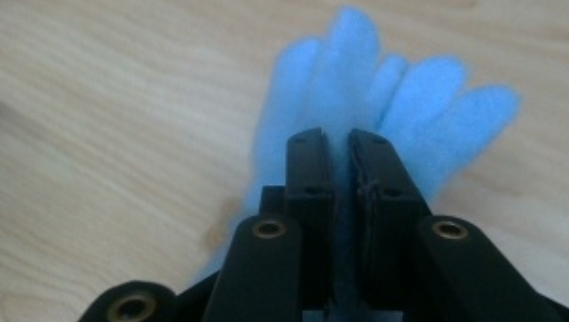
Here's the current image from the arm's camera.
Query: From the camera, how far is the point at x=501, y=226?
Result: 0.153 meters.
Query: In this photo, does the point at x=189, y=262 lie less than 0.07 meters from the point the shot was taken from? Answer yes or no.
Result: No.
